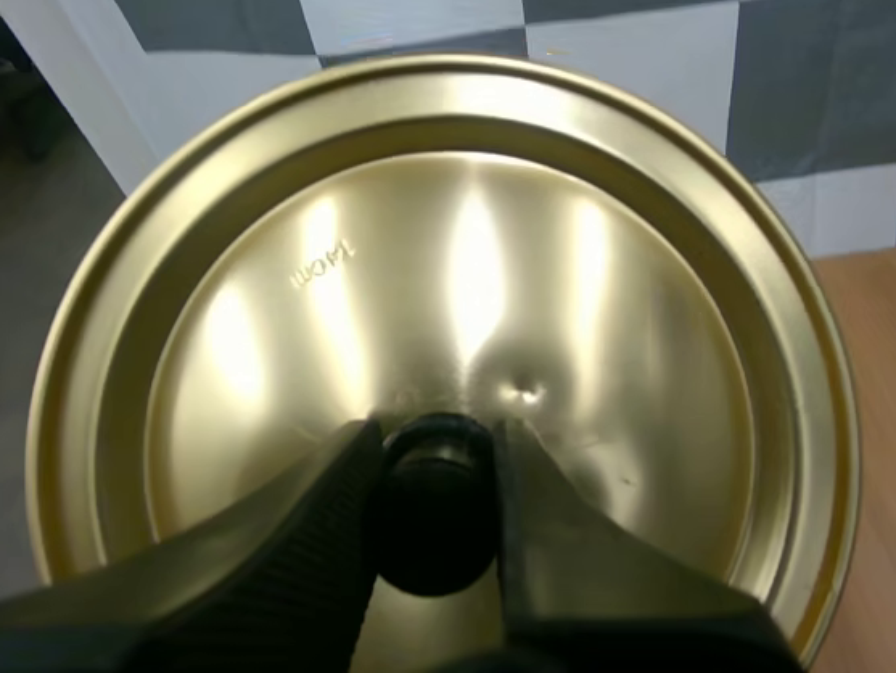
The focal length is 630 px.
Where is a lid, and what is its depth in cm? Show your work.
Location: (407, 237)
Edges: (67, 296), (849, 381)
Size in the image = √((849 − 67)² + (381 − 296)²) = 787 px
True size ≈ 17.7 cm
Distance = focal length × true size ÷ size in the image = 630 × 17.7 ÷ 787 = 14.2 cm
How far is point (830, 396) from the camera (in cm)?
14.1
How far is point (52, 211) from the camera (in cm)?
213.8
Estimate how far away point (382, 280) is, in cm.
14.9
